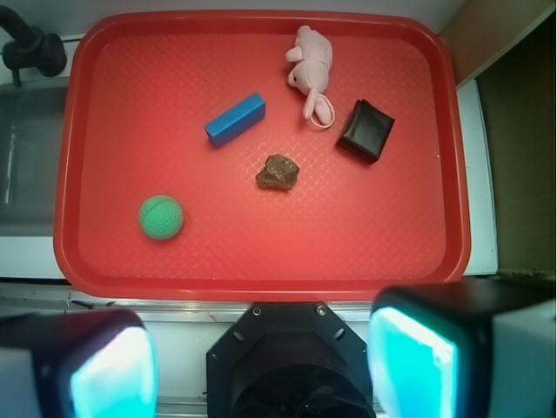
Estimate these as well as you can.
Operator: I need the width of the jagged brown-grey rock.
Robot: 1.3 inches
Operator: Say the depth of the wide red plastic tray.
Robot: 11.0 inches
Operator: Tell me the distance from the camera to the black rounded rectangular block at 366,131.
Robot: 10.7 inches
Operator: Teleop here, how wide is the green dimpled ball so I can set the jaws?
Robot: 1.5 inches
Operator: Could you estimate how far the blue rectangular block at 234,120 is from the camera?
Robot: 10.4 inches
